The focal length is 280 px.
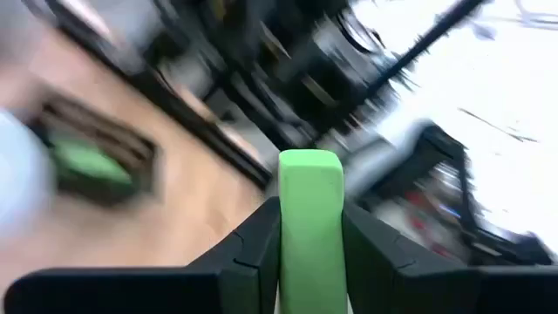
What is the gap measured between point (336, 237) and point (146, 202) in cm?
37.3

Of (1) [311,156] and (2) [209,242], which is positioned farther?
(2) [209,242]

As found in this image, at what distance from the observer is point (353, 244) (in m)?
0.082

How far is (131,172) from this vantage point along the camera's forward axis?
0.393m

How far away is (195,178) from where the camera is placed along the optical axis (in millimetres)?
525

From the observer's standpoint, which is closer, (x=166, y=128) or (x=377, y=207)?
(x=166, y=128)

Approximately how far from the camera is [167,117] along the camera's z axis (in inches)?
23.20

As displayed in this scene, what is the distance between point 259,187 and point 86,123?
393 millimetres

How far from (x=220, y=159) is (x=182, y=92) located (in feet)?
0.616

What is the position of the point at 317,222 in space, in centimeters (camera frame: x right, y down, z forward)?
(1.2, 2.1, 9.2)

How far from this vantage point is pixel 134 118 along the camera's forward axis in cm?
50.5

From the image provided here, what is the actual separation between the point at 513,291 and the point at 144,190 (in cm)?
41.4

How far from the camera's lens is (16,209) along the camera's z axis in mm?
122

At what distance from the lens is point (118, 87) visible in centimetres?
52.5

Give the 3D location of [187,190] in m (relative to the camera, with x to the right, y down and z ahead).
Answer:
(-0.161, 0.053, 0.482)

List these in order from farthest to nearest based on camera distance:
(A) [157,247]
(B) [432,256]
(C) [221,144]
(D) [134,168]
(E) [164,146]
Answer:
(C) [221,144] → (E) [164,146] → (D) [134,168] → (A) [157,247] → (B) [432,256]

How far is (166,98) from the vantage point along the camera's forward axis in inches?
23.46

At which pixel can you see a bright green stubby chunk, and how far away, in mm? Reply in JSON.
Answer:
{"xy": [309, 219], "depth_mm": 92}
